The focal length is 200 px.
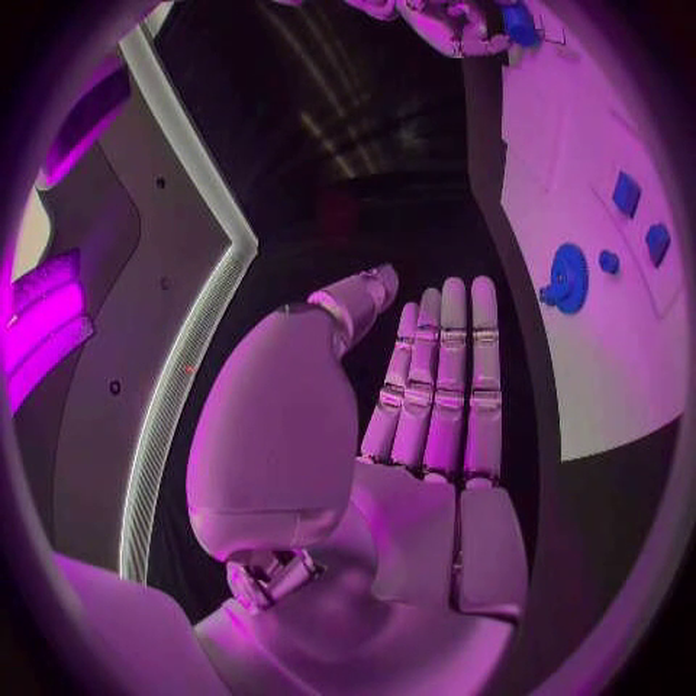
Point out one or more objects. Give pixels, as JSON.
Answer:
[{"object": "board", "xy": [609, 377]}]

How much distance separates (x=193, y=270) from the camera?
4.456 feet

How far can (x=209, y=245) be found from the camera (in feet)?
4.818

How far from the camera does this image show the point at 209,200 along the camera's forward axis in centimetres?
137.2
